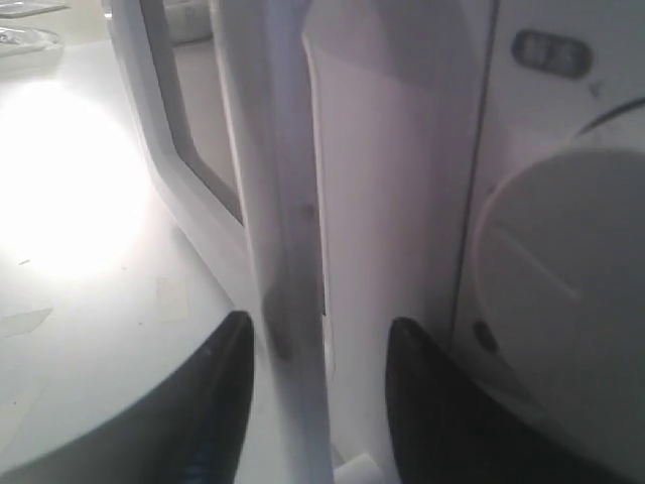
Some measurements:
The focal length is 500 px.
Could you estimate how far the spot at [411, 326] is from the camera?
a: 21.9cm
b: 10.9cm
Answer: b: 10.9cm
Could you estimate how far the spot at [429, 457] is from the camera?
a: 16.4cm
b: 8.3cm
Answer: b: 8.3cm
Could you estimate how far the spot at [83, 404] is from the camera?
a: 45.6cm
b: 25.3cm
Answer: b: 25.3cm
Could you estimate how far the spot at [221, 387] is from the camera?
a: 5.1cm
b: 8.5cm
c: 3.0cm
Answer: b: 8.5cm
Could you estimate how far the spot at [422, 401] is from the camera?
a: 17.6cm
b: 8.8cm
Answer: b: 8.8cm
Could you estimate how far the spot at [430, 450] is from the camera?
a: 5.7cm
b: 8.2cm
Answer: b: 8.2cm
